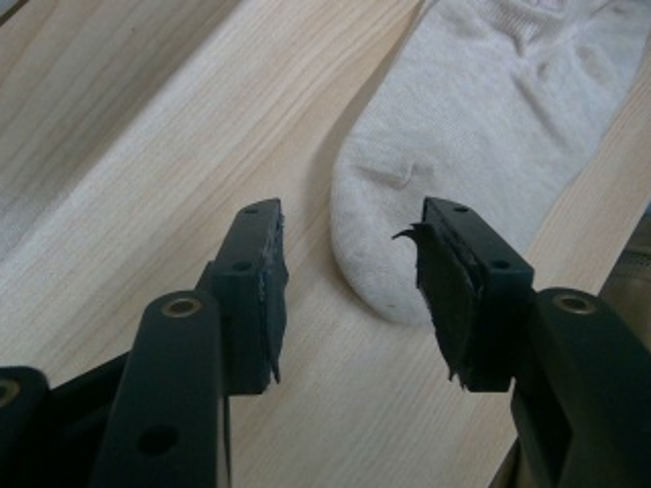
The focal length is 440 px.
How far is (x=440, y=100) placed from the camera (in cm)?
16.7

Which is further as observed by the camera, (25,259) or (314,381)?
(314,381)

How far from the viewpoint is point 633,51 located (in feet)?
0.633

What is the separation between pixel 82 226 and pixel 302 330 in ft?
0.247

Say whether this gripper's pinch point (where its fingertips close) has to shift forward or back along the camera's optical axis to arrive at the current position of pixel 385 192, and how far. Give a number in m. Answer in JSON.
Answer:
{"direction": "forward", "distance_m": 0.045}

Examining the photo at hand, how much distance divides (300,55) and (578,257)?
0.443 feet

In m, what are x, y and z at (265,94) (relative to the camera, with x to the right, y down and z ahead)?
(-0.020, -0.051, 0.149)

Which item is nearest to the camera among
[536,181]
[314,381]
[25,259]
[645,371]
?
[645,371]

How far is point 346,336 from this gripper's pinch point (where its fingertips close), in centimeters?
4.5

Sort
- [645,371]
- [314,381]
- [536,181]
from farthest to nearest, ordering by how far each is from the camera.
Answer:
[536,181] > [314,381] > [645,371]

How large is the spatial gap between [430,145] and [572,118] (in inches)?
2.63

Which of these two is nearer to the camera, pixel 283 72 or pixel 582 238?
pixel 283 72

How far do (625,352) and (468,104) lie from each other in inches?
5.06

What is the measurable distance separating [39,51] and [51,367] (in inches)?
3.70

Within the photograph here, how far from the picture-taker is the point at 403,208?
16.0 centimetres

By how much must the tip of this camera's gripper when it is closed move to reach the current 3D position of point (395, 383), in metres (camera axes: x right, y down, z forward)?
(0.016, 0.041, 0.042)

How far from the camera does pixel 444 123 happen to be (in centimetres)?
16.7

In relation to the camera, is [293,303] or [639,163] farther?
[639,163]

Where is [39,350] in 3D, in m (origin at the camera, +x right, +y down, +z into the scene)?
(-0.083, 0.031, 0.126)

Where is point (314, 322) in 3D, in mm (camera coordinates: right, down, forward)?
(-4, 26, 149)

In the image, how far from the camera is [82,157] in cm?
13.2

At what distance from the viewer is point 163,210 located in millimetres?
138

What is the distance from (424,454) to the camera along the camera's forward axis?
6.15 inches

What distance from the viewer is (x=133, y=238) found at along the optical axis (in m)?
0.135

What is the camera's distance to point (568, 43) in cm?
18.4

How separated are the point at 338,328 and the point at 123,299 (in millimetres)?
69

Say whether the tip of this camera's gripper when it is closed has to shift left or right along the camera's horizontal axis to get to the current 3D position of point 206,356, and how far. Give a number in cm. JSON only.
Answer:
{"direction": "left", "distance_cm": 2.5}
